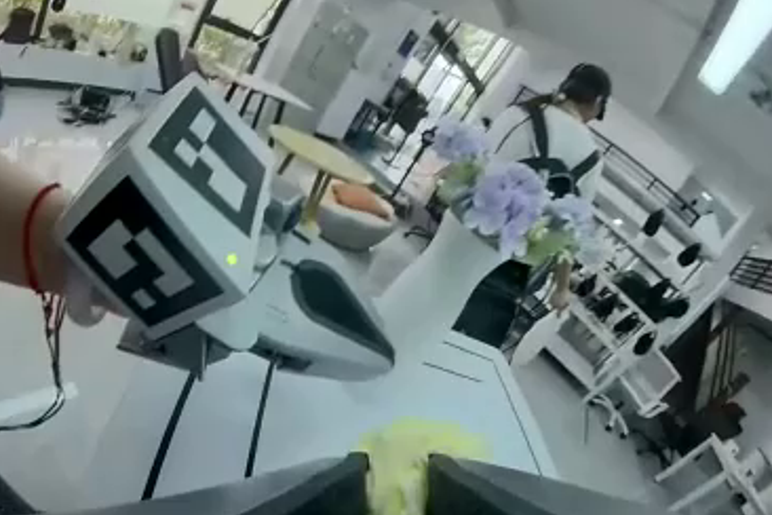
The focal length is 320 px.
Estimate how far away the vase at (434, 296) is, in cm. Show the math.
Real size ~ 7.4 cm
Endpoints: (404, 272), (458, 316)
Size in pixels = sqrt((458 - 404)**2 + (316 - 272)**2) = 70 px
Depth = focal length * real size / size in pixels = 320 * 7.4 / 70 = 33.8 cm
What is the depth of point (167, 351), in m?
0.136
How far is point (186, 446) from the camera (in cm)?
23.4
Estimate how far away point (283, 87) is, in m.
3.273
